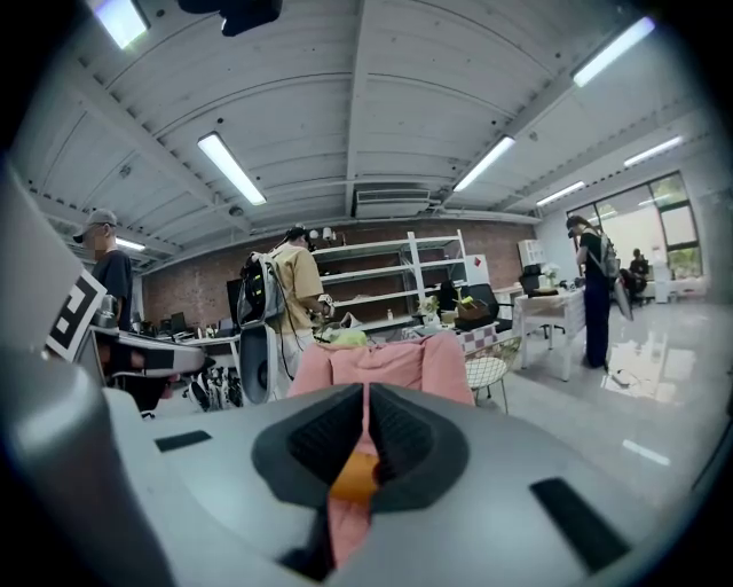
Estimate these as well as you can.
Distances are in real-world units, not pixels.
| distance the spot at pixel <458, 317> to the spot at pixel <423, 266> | 5.2 feet |
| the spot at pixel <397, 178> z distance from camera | 7.7 feet |
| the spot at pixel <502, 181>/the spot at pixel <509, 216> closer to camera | The spot at pixel <502, 181> |
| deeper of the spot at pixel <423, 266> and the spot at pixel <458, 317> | The spot at pixel <423, 266> |
